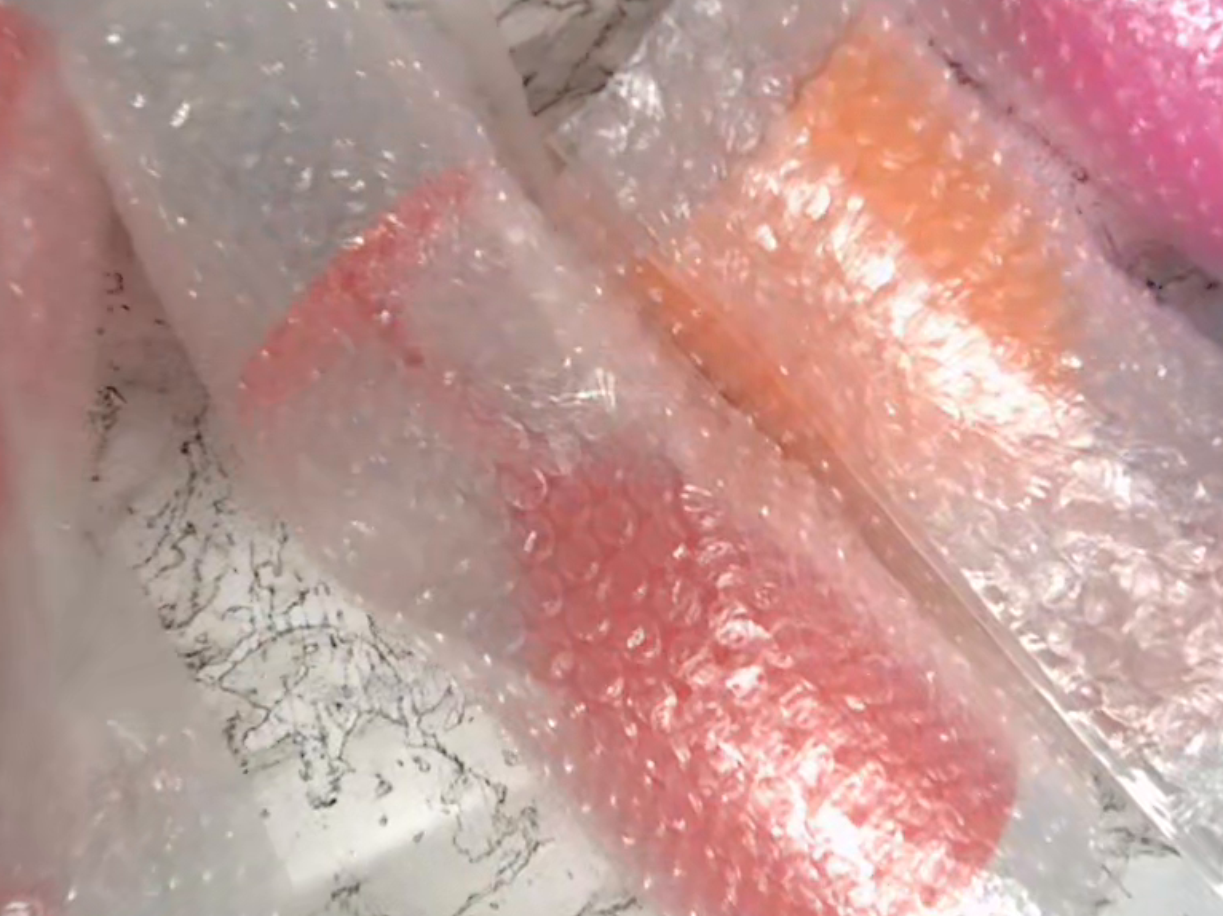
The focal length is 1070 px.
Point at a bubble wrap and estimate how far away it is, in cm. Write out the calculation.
Pixel: (500, 460)
Edges: (424, 642), (707, 390)
Span in the image = sqrt((707 - 424)^2 + (642 - 390)^2) = 379 px
Real span: about 7.6 cm
Depth = focal length * real span / span in the image = 1070 * 7.6 / 379 = 21.5 cm
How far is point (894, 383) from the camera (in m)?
0.23
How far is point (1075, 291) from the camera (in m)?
0.24
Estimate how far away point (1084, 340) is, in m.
0.23
